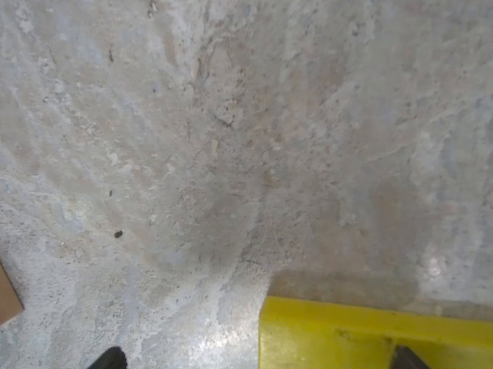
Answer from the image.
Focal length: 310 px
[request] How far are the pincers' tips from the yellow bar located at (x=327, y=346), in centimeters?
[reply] 2.5 cm.
